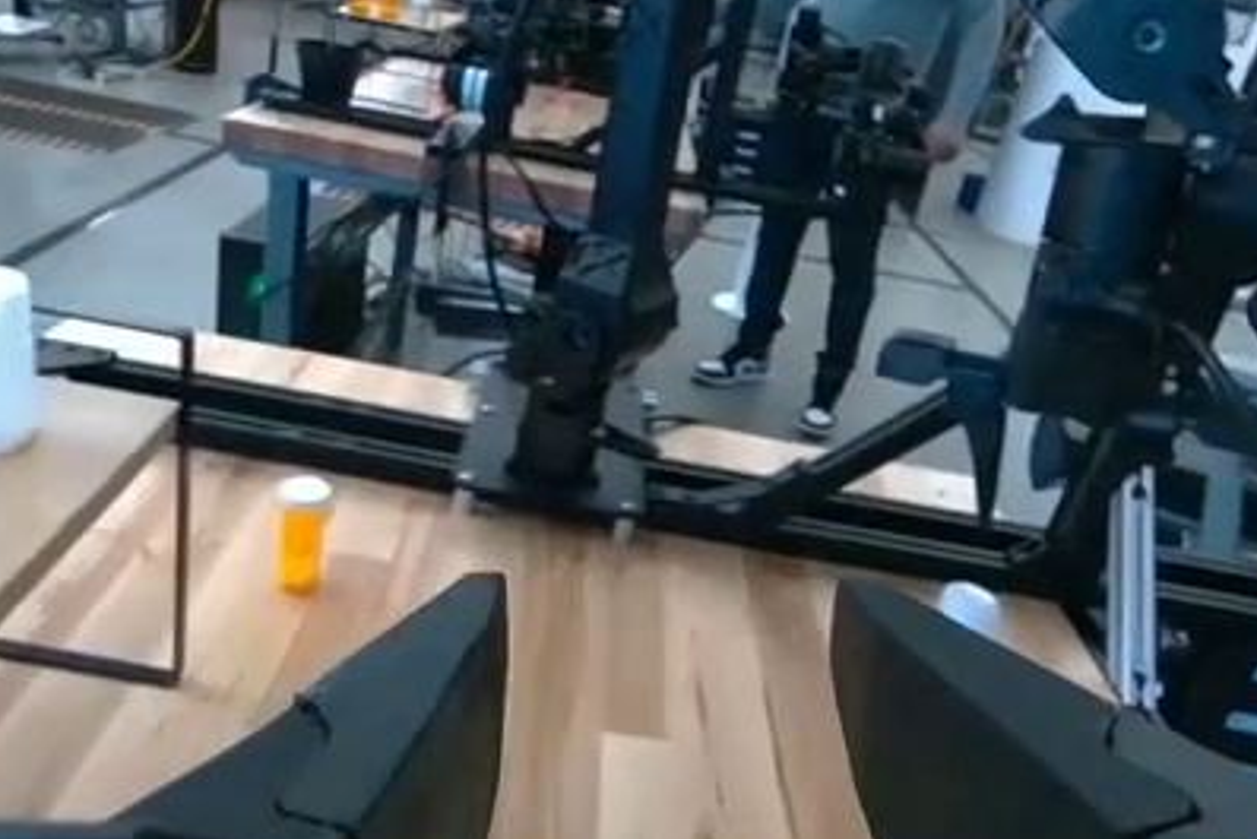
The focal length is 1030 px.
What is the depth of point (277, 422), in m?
0.72
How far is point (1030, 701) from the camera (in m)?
0.08
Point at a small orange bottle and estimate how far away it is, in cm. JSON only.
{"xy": [305, 489], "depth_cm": 55.1}
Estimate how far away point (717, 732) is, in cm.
52.4
